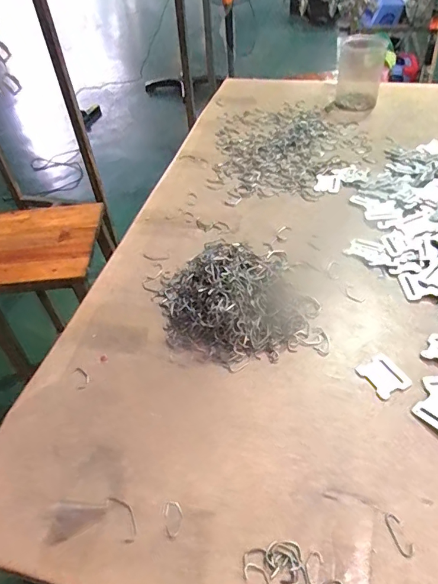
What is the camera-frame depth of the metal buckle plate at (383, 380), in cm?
51.3
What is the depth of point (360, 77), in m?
0.958
